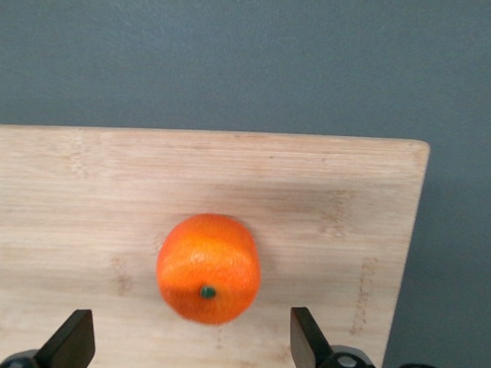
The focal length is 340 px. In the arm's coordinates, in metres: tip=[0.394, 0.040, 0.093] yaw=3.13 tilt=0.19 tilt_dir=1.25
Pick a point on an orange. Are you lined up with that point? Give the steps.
Orange: at (208, 266)
Where the gripper would land: (200, 290)
Gap right in the picture ≈ 0.005 m
Gap up in the picture ≈ 0.016 m
Picture right, in the arm's axes = (cos(yaw), sin(yaw)) = (cos(3.13), sin(3.13)) = (-1.000, 0.012)
Picture up, in the arm's axes = (-sin(yaw), cos(yaw)) = (-0.012, -1.000)
Move = gap right * picture right + gap up * picture up = 0.005 * (-1.000, 0.012) + 0.016 * (-0.012, -1.000) = (-0.005, -0.016) m
Target = tip + move = (0.394, 0.040) + (-0.005, -0.016) = (0.389, 0.024) m
Distance to move = sqrt((-0.005)^2 + (-0.016)^2) = 0.017 m
Lined up (within 0.02 m)? 0.017 < 0.02, so yes
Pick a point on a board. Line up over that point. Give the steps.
Board: at (75, 207)
Where the gripper would land: (200, 290)
Gap right in the picture ≈ -0.096 m
Gap up in the picture ≈ 0.035 m
Picture right, in the arm's axes = (cos(yaw), sin(yaw)) = (cos(3.13), sin(3.13)) = (-1.000, 0.012)
Picture up, in the arm's axes = (-sin(yaw), cos(yaw)) = (-0.012, -1.000)
Move = gap right * picture right + gap up * picture up = -0.096 * (-1.000, 0.012) + 0.035 * (-0.012, -1.000) = (0.096, -0.036) m
Target = tip + move = (0.394, 0.040) + (0.096, -0.036) = (0.490, 0.004) m
Distance to move = sqrt(0.096^2 + (-0.036)^2) = 0.103 m
Lined up before moving (within 0.02 m)? 0.103 >= 0.02, so no
